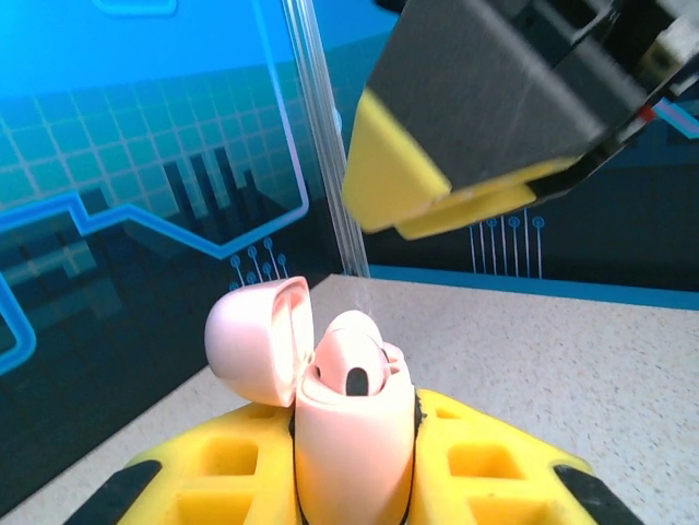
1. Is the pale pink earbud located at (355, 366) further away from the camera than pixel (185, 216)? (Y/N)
N.
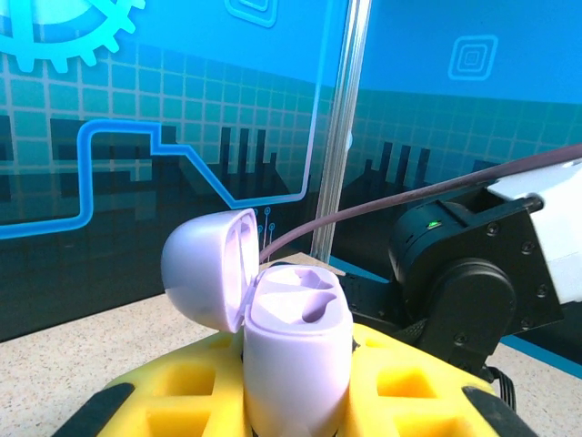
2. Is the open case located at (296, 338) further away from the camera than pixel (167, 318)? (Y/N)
N.
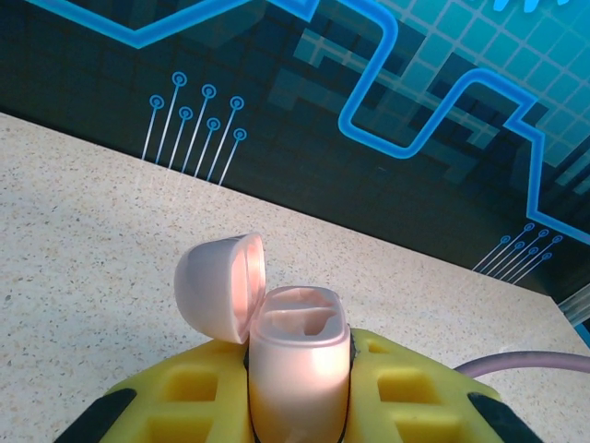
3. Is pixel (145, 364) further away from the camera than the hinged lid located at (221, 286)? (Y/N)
Y.
